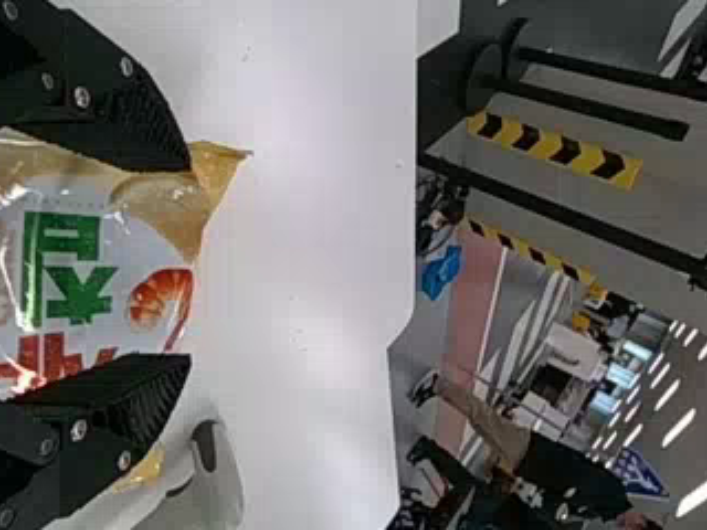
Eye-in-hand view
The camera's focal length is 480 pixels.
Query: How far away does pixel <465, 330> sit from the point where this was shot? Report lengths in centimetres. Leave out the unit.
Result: 414.4
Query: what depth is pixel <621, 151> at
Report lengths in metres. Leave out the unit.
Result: 2.134
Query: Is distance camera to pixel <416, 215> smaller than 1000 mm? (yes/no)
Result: no
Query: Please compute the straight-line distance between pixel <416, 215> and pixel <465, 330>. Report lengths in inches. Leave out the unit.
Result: 82.2
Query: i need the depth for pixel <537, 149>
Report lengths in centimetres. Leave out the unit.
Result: 217.9
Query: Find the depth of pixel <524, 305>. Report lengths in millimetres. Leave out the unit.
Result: 5830
